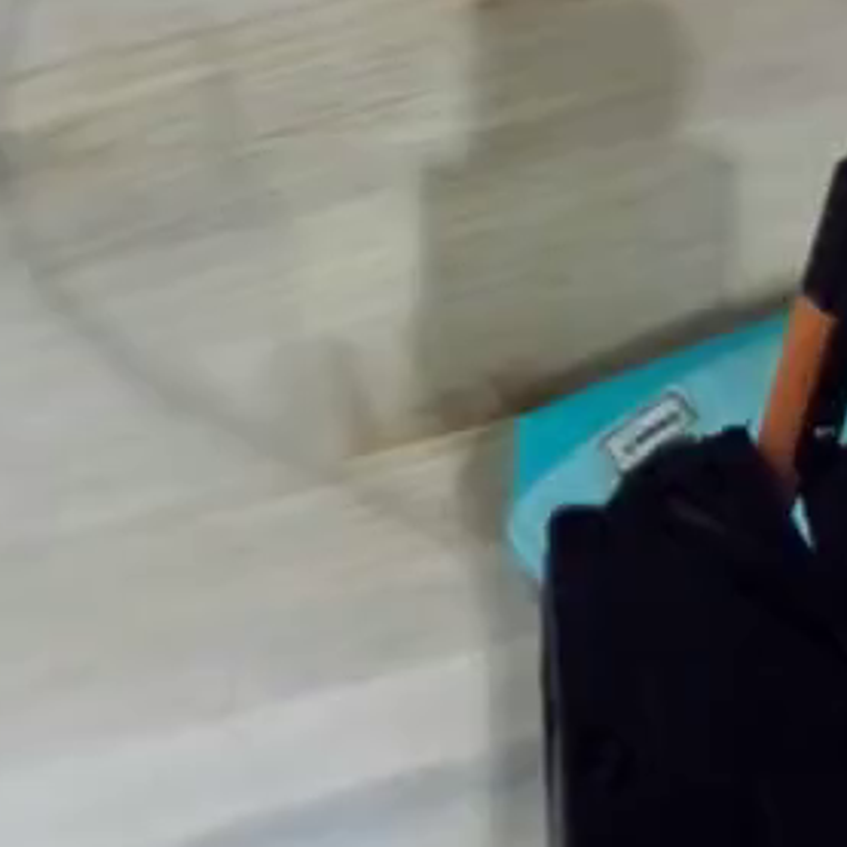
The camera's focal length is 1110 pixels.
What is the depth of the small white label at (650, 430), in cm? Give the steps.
Actual span ≈ 3.2 cm
Endpoints: (610, 458), (689, 405)
Apparent span = √((689 - 610)² + (458 - 405)²) = 95 px
Distance = focal length × actual span / apparent span = 1110 × 3.2 / 95 = 37.4 cm
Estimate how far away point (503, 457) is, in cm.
42.2
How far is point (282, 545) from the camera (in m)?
0.420
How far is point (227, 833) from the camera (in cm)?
45.1
